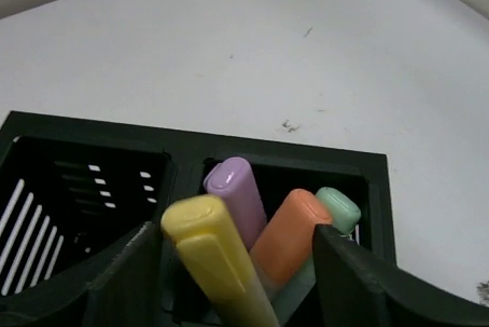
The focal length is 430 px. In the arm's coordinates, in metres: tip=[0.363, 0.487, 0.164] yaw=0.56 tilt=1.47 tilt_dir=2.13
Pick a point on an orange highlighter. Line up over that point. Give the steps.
Orange highlighter: at (282, 247)
Spot straight below the gripper: (234, 232)
Gap right in the picture ~ 0.022 m
Gap up in the picture ~ 0.011 m, ignoring height (the point only appears below the landing spot because of the viewpoint)
Picture right, in the arm's axes = (cos(yaw), sin(yaw)) = (cos(0.56), sin(0.56)) = (0.847, 0.531)
Picture up, in the arm's axes = (-sin(yaw), cos(yaw)) = (-0.531, 0.847)
Move = gap right * picture right + gap up * picture up = 0.022 * (0.847, 0.531) + 0.011 * (-0.531, 0.847) = (0.013, 0.021) m
Goal = tip + move = (0.363, 0.487) + (0.013, 0.021) = (0.376, 0.508) m
Length of the move = sqrt(0.013**2 + 0.021**2) = 0.025 m
Lined up before the move (within 0.02 m)? 0.025 >= 0.02, so no
